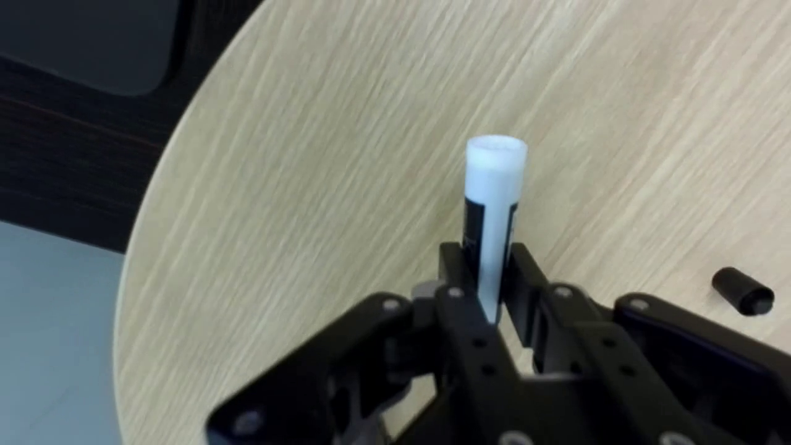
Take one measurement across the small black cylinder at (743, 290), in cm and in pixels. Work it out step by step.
Actual size ≈ 1.8 cm
Opposite edges: (733, 307), (751, 277)
Size in pixels = √((751 − 733)² + (307 − 277)²) = 35 px
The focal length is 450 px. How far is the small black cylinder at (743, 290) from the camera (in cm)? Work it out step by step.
Depth = focal length × actual size ÷ size in pixels = 450 × 1.8 ÷ 35 = 23.1 cm
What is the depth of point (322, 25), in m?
0.191
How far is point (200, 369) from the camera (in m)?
0.263
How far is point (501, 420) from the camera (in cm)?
7.3
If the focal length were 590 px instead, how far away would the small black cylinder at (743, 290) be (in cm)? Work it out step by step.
Depth = focal length × actual size ÷ size in pixels = 590 × 1.8 ÷ 35 = 30.3 cm
